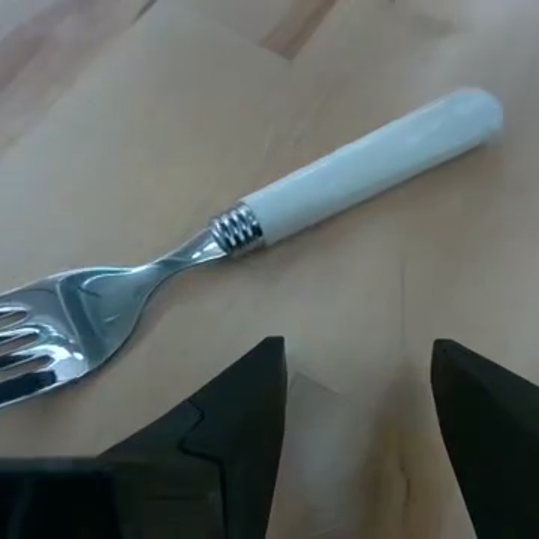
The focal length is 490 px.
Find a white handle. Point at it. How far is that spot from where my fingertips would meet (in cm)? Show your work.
Where the fingertips would meet: at (360, 358), depth: about 11.0 cm
White handle: at (452, 125), depth: about 13.6 cm
Forward = object depth - fingertip depth = 13.6 - 11.0 = 2.6 cm
Right of the fingertips: about 2.8 cm
Down from the fingertips: about -6.1 cm
Distance = sqrt(forward^2 + right^2 + down^2) = sqrt(2.6^2 + 2.8^2 + (-6.1)^2) = 7.2 cm
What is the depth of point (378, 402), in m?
0.11
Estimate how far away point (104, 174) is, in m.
0.12
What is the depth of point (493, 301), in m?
0.13
